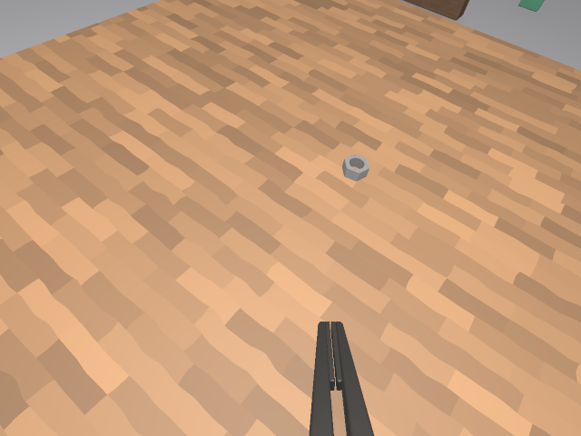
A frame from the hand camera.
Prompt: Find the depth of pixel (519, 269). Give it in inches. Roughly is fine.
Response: 13 inches

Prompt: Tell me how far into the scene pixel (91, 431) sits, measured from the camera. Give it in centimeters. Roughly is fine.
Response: 23 centimeters

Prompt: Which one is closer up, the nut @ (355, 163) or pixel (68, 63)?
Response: the nut @ (355, 163)

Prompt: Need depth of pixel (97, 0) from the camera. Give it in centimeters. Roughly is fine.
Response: 204 centimeters

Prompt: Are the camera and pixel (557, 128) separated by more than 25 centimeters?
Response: yes

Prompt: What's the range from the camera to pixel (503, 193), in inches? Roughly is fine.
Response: 16 inches

